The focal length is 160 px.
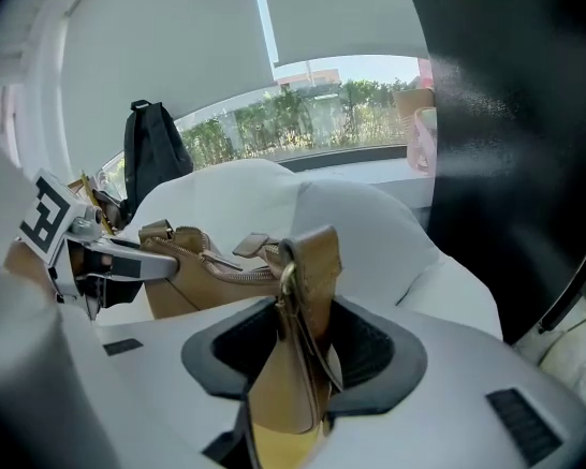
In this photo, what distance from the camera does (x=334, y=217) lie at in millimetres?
241

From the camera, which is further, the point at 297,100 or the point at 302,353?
the point at 297,100

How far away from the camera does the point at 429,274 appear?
0.186 meters

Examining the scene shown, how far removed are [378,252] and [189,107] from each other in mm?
820

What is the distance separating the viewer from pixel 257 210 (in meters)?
0.294

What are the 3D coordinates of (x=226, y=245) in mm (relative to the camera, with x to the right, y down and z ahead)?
(-126, 22, 303)

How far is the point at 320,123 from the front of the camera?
567 mm

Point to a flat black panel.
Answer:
(523,106)

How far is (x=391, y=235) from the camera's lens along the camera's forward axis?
0.677 ft

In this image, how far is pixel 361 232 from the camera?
0.727 ft

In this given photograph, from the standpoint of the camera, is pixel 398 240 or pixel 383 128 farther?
pixel 383 128

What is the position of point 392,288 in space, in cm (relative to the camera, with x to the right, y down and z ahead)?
(14.1, 8.1, 20.6)

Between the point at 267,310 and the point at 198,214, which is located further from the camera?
the point at 198,214

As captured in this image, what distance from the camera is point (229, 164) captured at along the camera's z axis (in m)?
0.313

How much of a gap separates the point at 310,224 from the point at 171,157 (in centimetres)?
59.7

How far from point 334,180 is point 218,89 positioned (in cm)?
61.1

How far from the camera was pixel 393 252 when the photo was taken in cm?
20.4

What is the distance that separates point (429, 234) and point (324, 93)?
2.092 feet
